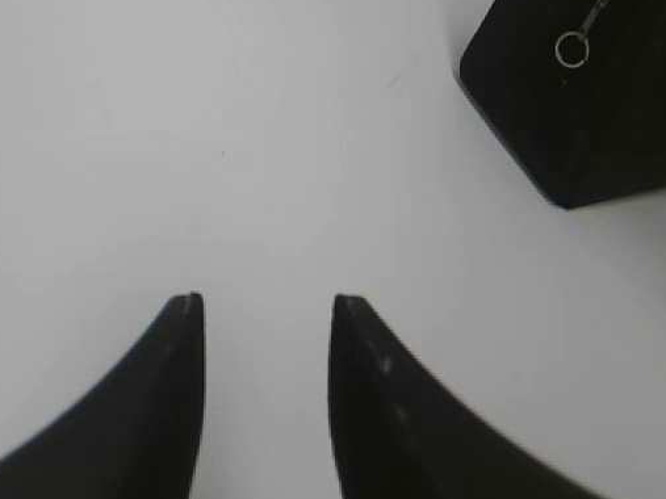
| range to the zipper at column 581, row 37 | 0.391 m |
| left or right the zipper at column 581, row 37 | Right |
